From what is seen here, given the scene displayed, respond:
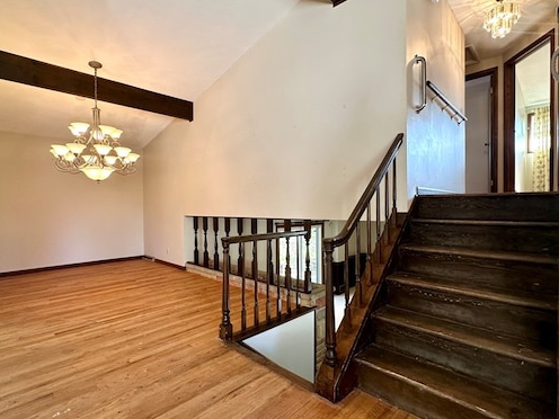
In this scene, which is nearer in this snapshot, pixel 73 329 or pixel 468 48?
pixel 73 329

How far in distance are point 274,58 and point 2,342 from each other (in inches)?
157

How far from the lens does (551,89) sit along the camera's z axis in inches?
133

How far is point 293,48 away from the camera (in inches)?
134

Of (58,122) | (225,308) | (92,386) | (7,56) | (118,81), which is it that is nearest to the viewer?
(92,386)

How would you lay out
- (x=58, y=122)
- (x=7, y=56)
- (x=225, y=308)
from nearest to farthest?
(x=225, y=308)
(x=7, y=56)
(x=58, y=122)

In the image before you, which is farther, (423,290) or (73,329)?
(73,329)

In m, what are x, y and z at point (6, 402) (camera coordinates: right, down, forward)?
(-1.65, 1.17, 1.78)

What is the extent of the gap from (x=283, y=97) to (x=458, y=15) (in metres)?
2.58

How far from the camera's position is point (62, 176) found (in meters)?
5.58

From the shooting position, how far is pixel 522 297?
165 cm

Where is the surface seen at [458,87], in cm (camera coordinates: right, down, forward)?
(244, -167, 394)

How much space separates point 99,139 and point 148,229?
349 cm

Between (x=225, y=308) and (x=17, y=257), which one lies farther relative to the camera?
(x=17, y=257)

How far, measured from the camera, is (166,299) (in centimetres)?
373

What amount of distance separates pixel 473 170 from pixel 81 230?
741 centimetres

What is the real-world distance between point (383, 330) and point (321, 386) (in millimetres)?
554

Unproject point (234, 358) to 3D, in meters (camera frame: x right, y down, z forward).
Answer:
(-0.34, 1.14, 2.22)

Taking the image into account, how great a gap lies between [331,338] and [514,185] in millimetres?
4466

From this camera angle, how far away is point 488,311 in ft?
5.68

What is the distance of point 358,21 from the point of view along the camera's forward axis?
2.84 metres

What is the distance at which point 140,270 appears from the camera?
541 cm

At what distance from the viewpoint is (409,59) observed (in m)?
2.61
